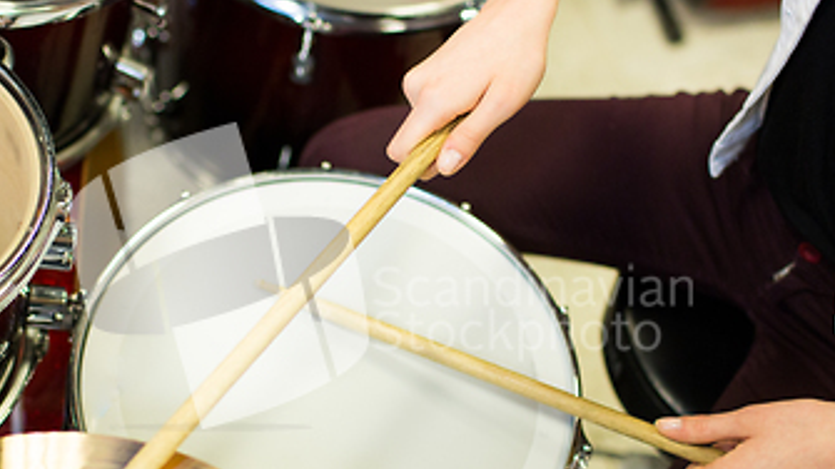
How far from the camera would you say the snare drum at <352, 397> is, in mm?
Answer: 1058 mm
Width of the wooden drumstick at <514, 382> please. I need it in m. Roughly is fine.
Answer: 0.01 m
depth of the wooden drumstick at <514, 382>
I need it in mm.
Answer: 1023 mm
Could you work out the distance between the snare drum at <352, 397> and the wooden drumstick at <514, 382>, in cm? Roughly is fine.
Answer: 12 cm
